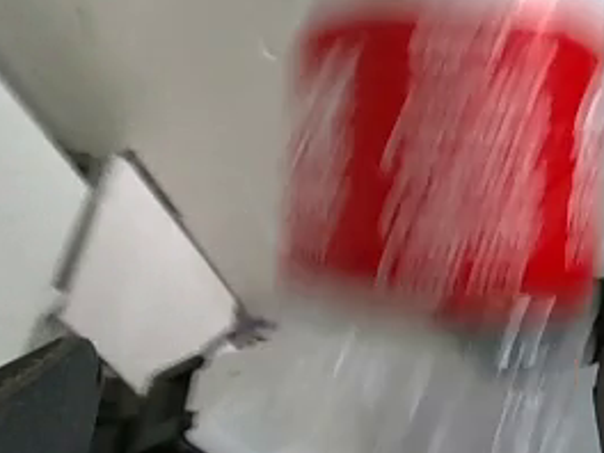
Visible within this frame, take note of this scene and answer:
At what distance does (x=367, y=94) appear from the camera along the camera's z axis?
0.149 metres

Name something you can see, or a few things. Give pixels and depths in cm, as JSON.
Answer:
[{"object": "blurred bottle", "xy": [449, 159], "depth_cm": 14.5}]

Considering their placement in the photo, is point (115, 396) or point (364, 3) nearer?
point (364, 3)

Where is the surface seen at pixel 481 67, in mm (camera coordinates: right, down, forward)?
(29, -26, 144)

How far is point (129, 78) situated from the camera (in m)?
0.794

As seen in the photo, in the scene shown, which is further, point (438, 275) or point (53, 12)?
point (53, 12)

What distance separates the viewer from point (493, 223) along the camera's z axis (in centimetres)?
14.6

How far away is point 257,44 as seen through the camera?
76.0cm

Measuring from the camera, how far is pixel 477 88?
0.473 ft

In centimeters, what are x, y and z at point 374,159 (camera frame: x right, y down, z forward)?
(1.2, -1.1, 14.8)

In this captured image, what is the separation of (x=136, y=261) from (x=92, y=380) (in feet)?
2.217

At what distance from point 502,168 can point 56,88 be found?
0.714 meters

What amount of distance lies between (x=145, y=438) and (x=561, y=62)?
0.492 metres

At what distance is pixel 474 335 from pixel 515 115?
0.038 metres

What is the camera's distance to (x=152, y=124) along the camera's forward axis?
0.828m

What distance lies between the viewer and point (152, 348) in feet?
2.655

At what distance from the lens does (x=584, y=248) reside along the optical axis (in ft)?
0.514

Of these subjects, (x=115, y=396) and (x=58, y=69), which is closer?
(x=115, y=396)
